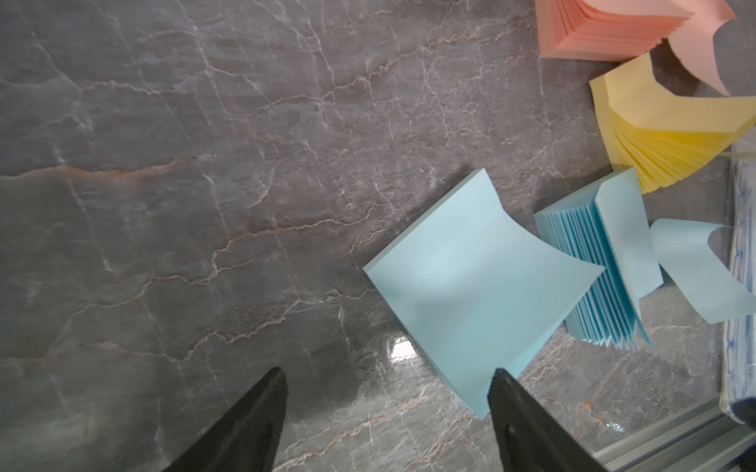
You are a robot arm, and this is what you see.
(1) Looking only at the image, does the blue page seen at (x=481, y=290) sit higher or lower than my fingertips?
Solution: higher
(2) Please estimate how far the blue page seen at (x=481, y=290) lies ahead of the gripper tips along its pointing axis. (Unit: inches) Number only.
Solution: 1.5
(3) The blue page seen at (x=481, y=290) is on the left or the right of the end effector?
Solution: right
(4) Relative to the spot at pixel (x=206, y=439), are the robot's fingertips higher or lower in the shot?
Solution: higher
